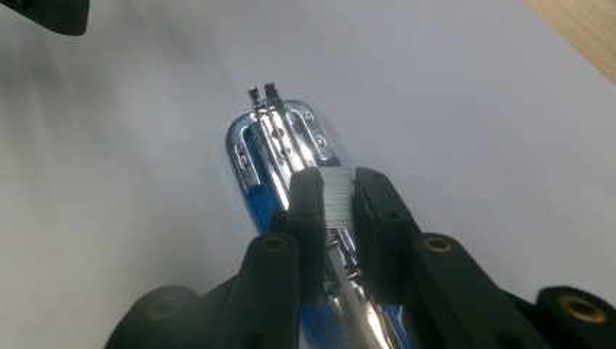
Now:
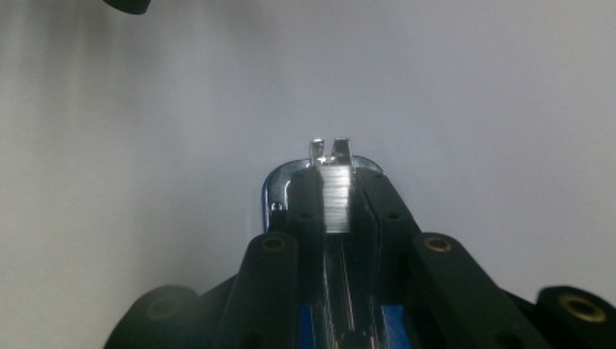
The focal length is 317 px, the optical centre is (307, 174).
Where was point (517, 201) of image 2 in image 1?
[410, 105]
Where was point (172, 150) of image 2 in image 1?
[146, 137]
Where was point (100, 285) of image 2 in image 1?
[121, 244]
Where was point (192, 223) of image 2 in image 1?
[179, 182]
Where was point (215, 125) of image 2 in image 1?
[176, 111]
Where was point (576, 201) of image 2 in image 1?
[448, 94]
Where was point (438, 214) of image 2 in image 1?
[357, 128]
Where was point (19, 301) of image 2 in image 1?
[60, 273]
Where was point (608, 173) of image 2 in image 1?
[465, 71]
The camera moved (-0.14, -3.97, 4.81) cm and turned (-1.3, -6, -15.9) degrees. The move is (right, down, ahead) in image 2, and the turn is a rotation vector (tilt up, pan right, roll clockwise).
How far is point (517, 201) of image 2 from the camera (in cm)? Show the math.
Same point in image 1: (410, 105)
Lens distortion: small
With the camera's turn undone = (410, 105) rotated by (1.3, 6, 15.9) degrees = (465, 131)
Shift in y = 131 - 201 = -70 px
Pixels from centre = 131 - 174 = -43 px
Depth = (focal length · move down - pixels from centre · move ahead) / shift = (317 · (-3.97) - (-43) · 4.81) / (-70) = (-1258.49 - (-206.83)) / (-70) = -1051.66 / (-70) = 15.0 cm
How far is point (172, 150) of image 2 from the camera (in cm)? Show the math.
Same point in image 1: (146, 137)
Lens distortion: small
With the camera's turn undone = (146, 137) rotated by (1.3, 6, 15.9) degrees = (201, 95)
Shift in y = 95 - 150 = -55 px
Pixels from centre = 95 - 174 = -79 px
Depth = (focal length · move down - pixels from centre · move ahead) / shift = (317 · (-3.97) - (-79) · 4.81) / (-55) = (-1258.49 - (-379.99)) / (-55) = -878.5 / (-55) = 16.0 cm
